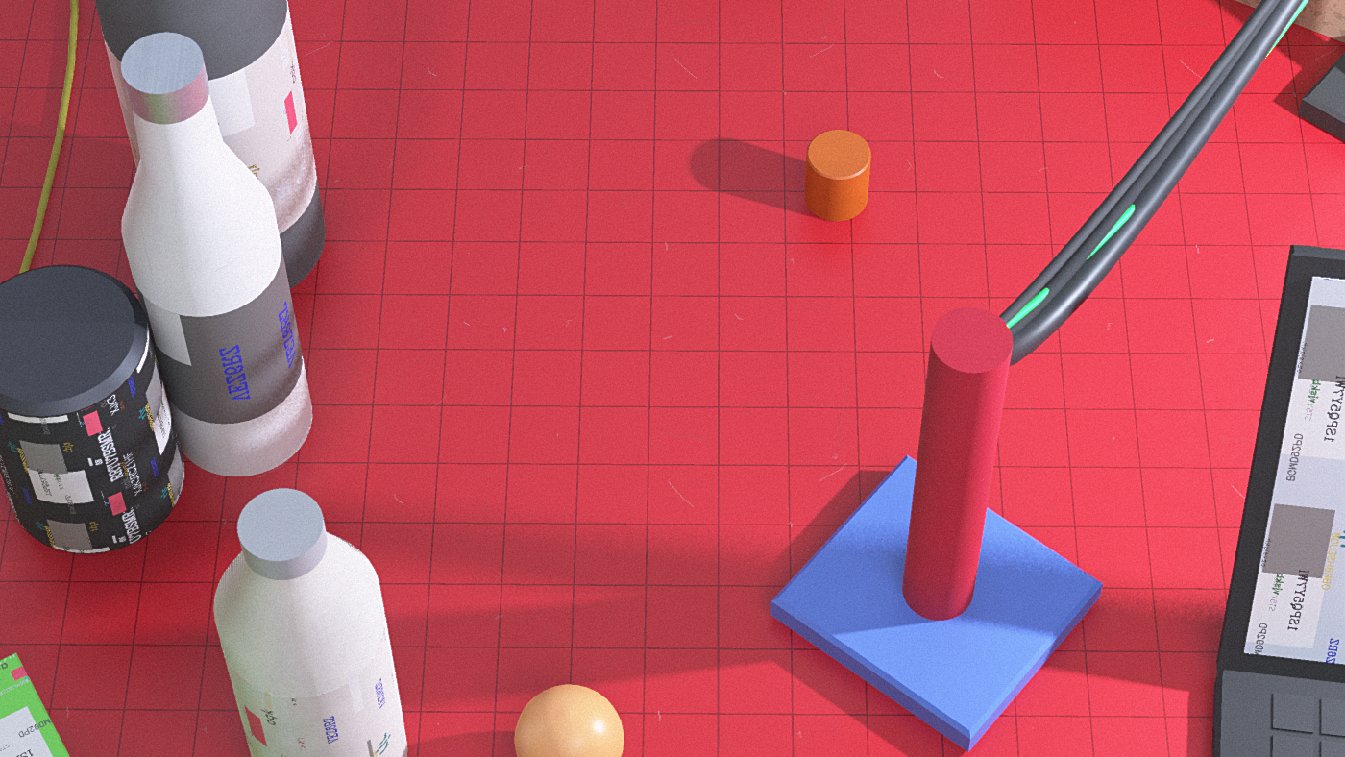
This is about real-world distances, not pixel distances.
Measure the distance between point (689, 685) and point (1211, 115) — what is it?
0.31 meters

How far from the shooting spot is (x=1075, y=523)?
120.5cm

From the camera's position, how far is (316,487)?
1218mm

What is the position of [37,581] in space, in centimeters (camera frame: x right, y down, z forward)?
(-26.4, 8.4, 119.2)

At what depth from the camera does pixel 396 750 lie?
111.9 cm

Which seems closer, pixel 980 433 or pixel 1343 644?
pixel 980 433

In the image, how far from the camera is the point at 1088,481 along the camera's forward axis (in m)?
1.22

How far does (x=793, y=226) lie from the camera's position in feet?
4.25

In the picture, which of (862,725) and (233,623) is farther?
(862,725)

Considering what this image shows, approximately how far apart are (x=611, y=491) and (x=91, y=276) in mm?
235

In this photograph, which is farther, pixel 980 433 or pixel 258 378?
pixel 258 378

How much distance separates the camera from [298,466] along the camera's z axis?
1224mm

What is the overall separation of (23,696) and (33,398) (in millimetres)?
115

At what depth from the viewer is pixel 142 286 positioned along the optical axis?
1.13m

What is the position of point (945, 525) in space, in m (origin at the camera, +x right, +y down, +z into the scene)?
(0.105, 0.057, 1.103)

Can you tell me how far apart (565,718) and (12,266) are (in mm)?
361

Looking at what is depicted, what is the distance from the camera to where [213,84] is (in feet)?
3.78
